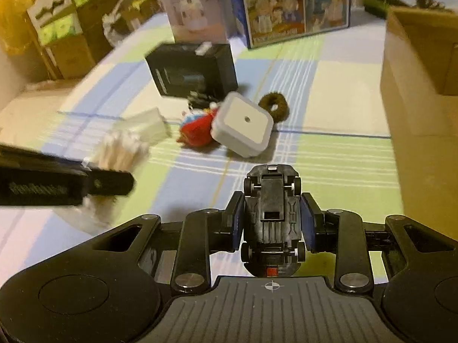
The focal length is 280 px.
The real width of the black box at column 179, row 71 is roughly 6.9 centimetres.
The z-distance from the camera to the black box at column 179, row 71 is 38.3 centimetres.
